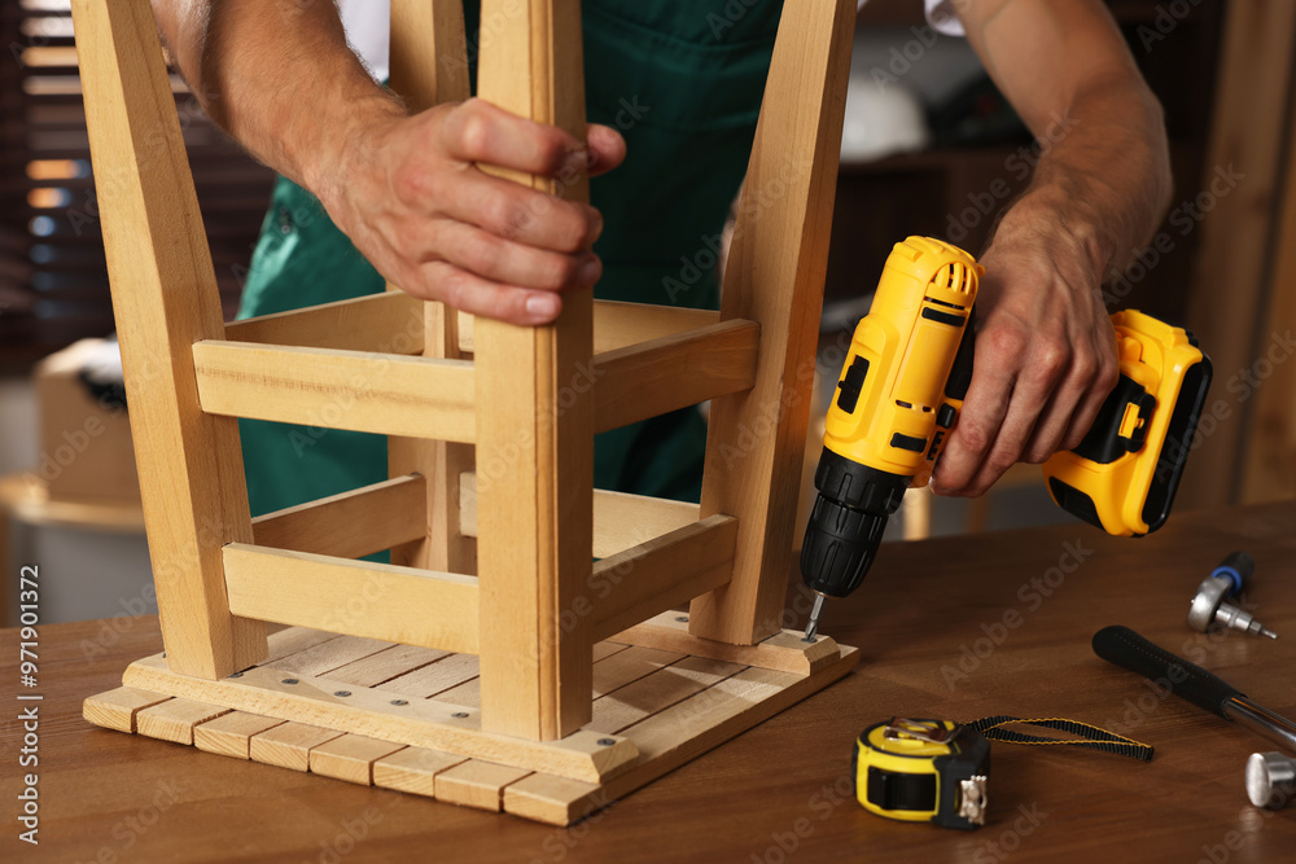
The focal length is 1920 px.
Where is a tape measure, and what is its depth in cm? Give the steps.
Pixel: (953, 763)
Edge pixels: (857, 781), (1147, 745)
Size in pixels = sqrt((1147 - 857)^2 + (781 - 745)^2) = 292 px
True size: about 13.0 cm
Depth = focal length * true size / size in pixels = 1920 * 13.0 / 292 = 85.5 cm
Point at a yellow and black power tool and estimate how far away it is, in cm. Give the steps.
Pixel: (929, 400)
Edge pixels: (824, 435), (1205, 393)
Size in pixels = sqrt((1205 - 824)^2 + (435 - 393)^2) = 383 px
True size: about 19.5 cm
Depth = focal length * true size / size in pixels = 1920 * 19.5 / 383 = 97.8 cm
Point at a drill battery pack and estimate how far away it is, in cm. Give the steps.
Pixel: (1137, 432)
Edge pixels: (1100, 527), (1176, 328)
Size in pixels = sqrt((1176 - 1100)^2 + (527 - 328)^2) = 213 px
True size: about 11.3 cm
Depth = focal length * true size / size in pixels = 1920 * 11.3 / 213 = 101.9 cm
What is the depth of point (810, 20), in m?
0.952
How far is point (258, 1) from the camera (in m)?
0.949
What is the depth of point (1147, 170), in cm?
114.8
